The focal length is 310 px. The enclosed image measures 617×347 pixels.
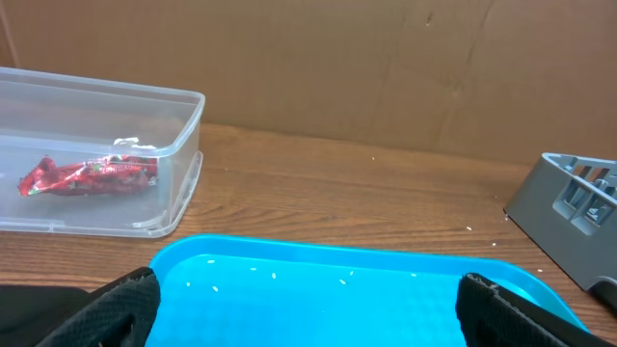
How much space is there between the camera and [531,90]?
604 mm

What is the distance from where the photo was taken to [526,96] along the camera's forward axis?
61.0 cm

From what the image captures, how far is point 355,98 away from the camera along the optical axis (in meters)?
0.594

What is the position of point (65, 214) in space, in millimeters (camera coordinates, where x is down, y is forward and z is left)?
(40, 308, 243)

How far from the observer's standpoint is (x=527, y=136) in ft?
2.151

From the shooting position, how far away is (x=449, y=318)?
0.298 m

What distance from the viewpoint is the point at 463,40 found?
1.806 ft

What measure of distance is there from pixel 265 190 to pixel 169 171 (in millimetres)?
168

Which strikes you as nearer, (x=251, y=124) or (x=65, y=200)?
(x=65, y=200)

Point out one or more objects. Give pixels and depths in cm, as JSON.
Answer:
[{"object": "wrapper", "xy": [87, 173], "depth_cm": 29.7}, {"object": "cardboard wall", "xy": [387, 66], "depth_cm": 56.7}]

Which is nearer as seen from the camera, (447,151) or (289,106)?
(289,106)

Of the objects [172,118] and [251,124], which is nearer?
[172,118]

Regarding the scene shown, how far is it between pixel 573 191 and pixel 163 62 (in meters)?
0.649

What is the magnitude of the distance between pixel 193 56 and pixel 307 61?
0.198 metres

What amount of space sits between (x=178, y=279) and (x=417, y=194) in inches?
14.55

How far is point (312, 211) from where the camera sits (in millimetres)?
412

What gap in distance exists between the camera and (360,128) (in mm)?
627

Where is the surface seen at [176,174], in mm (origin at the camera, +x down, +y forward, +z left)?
(0, 314, 133)
